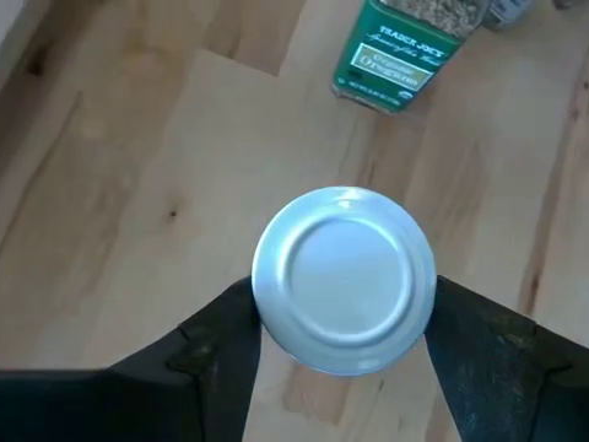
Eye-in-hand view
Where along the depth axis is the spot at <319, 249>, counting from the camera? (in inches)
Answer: 4 inches.
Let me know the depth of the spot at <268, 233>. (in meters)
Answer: 0.10 meters.
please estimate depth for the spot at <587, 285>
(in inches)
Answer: 9 inches.
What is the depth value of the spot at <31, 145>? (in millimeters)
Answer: 192 millimeters.
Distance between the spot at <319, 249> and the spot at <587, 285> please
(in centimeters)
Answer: 21 centimeters.
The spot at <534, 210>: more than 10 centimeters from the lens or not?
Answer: Yes.
